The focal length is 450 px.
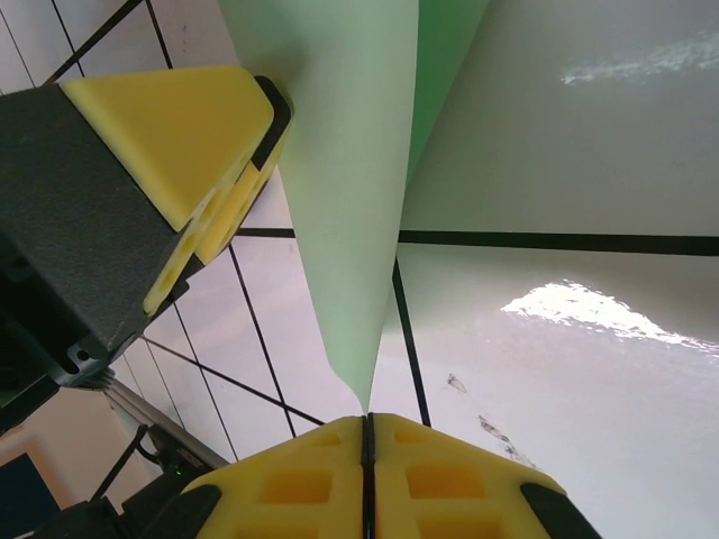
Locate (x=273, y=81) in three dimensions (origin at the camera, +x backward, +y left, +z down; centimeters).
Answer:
(-14.0, 2.7, -6.1)

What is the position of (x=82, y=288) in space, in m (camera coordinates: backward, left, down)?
(-0.094, 0.059, 0.003)

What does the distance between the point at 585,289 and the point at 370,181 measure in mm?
65

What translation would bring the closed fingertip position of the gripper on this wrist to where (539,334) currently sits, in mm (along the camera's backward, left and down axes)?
(-23, -45, -19)

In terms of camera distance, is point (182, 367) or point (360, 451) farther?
point (182, 367)

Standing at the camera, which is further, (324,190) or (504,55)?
(324,190)

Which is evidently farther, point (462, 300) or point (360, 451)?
point (462, 300)

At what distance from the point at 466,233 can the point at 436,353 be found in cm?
4.5

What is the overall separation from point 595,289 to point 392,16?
0.080 meters

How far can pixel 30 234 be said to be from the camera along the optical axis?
9.0cm

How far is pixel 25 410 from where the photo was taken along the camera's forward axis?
11.0 centimetres

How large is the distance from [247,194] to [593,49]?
0.102 m

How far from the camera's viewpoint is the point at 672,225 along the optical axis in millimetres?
86

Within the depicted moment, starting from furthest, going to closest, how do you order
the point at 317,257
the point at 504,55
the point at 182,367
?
the point at 182,367
the point at 317,257
the point at 504,55

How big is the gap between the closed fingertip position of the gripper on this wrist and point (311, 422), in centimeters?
14.3

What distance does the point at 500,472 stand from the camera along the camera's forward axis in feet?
0.215

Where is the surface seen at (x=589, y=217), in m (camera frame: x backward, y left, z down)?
(-0.096, -0.050, -0.012)

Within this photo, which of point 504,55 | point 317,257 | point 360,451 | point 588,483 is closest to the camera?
point 360,451

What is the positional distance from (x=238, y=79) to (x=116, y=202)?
41 millimetres

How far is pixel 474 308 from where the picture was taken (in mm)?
127

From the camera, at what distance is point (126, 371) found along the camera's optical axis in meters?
0.490

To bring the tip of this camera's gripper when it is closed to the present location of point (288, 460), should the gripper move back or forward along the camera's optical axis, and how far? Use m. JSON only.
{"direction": "back", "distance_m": 0.023}

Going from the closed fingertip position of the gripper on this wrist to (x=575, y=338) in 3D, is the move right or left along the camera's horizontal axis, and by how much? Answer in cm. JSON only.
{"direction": "right", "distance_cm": 5.2}

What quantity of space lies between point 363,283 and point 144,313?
0.217ft

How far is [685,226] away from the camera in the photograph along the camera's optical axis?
84mm

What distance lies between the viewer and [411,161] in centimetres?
12.1

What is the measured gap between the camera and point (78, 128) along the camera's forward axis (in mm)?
86
